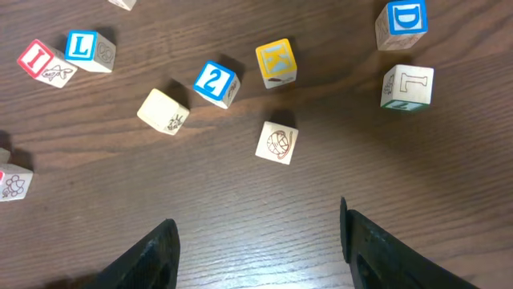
Which horizontal direction in the camera image points from the pale-topped wooden cube at <278, 136> toward the drawing-faced cube at <90, 49>: left or right?
Left.
Which vertical edge of the frame is the closest one to the drawing-faced cube at <90, 49>, left or right?
Left.
